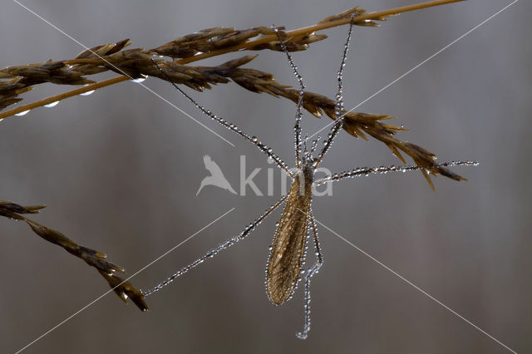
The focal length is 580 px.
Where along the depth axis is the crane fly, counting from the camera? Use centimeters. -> 8.3 cm
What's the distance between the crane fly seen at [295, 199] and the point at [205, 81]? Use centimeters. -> 2.3 cm
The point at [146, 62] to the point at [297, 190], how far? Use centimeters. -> 2.8 cm
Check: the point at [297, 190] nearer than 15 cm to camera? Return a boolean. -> true
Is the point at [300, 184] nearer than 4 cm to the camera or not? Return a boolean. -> false
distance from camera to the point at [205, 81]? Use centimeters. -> 7.0 cm
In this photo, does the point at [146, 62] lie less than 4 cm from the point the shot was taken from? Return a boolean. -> false
